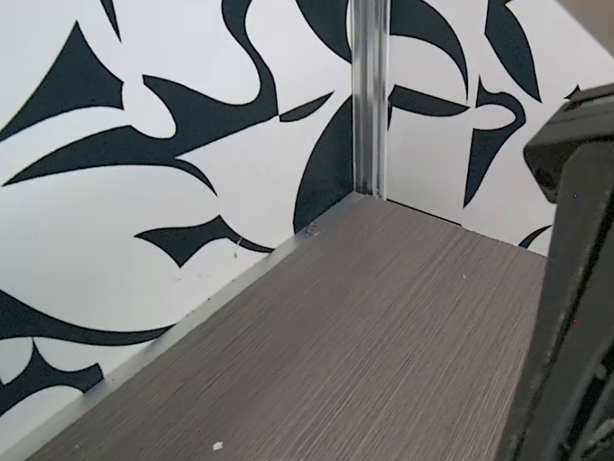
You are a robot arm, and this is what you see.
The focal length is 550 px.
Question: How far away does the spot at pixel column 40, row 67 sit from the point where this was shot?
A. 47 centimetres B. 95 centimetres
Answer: A

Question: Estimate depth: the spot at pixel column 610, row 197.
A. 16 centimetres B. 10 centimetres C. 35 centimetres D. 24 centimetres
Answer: B

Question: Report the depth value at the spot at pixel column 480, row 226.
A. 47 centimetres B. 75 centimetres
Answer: B

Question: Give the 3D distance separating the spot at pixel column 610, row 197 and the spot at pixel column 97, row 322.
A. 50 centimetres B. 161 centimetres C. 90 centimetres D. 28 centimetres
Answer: A

